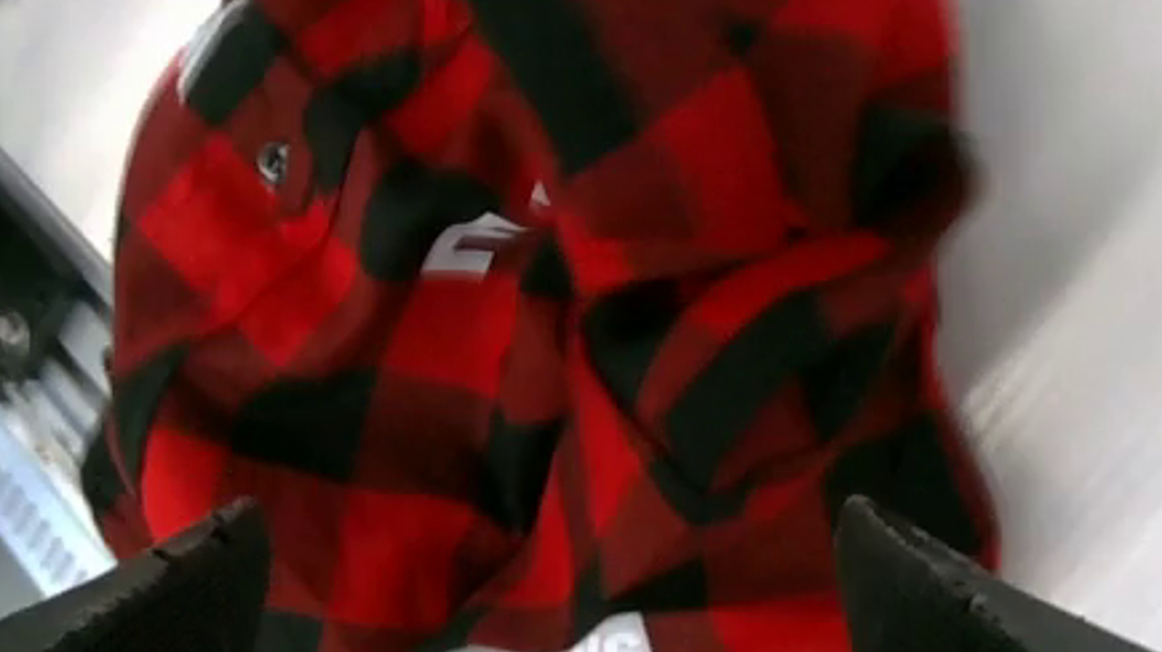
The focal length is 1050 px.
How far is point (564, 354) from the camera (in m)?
0.306
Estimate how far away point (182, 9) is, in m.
0.422
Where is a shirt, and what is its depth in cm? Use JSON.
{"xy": [575, 394], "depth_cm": 23.6}
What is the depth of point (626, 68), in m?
0.181
